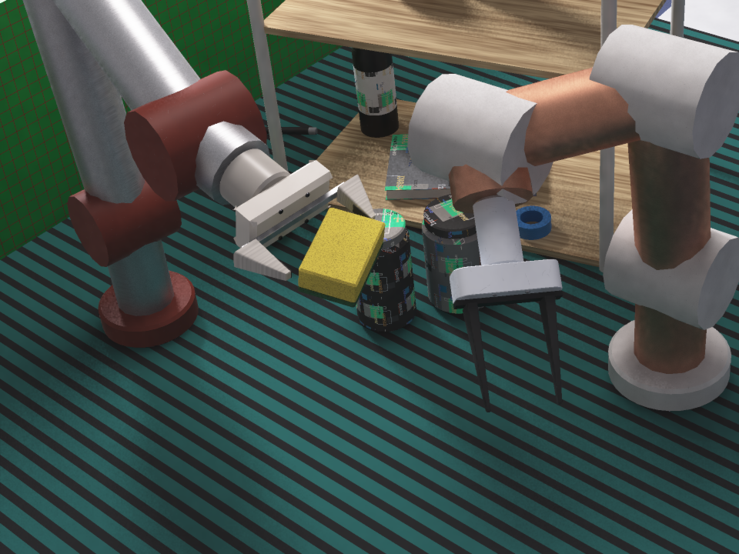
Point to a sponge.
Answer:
[341,257]

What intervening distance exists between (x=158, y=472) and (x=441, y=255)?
43.9 centimetres

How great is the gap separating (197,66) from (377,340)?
71.6cm

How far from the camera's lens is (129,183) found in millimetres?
1682

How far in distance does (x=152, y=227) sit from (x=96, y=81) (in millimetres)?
203

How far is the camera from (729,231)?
1866 mm

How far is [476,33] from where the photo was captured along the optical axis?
1.776m

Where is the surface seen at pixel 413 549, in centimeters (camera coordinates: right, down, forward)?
(4.8, 29.5, 148.4)

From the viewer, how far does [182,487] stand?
5.218 feet

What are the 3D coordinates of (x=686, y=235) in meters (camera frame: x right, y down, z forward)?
(0.340, -0.044, 1.474)

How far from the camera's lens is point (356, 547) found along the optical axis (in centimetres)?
149.4

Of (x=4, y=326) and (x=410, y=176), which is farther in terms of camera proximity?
(x=410, y=176)

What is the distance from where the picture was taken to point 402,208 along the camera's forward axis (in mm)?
1967

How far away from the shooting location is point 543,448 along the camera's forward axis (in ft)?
5.195

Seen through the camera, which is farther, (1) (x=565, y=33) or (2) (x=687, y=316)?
(1) (x=565, y=33)

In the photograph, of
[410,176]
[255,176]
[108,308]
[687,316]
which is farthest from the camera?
[410,176]

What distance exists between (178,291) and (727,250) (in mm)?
722

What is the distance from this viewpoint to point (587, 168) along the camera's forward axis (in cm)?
199.9
